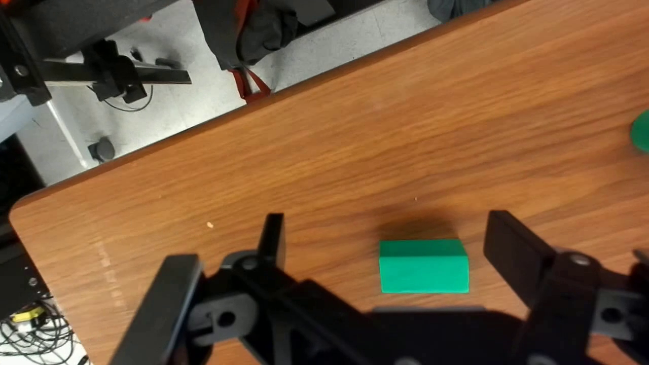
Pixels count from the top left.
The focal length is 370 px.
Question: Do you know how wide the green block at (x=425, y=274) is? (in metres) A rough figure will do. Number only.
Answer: 0.04

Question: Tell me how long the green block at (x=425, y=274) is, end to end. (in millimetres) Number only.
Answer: 61

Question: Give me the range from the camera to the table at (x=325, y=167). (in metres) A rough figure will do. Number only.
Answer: 0.28

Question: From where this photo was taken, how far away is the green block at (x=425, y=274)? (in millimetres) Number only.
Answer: 263

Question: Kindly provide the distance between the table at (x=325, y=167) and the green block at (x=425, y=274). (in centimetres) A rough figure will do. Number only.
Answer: 11

